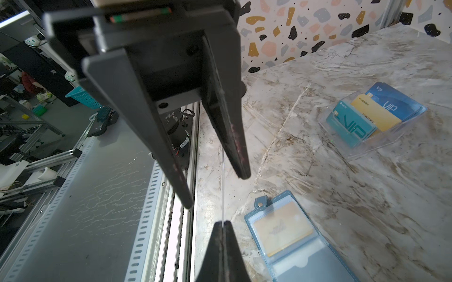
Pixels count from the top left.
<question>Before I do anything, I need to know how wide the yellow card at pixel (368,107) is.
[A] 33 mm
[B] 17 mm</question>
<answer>A</answer>
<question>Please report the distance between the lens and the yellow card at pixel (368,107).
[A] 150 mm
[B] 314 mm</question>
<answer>B</answer>
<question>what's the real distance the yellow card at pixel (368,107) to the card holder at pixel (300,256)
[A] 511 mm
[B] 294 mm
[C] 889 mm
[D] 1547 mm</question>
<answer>B</answer>
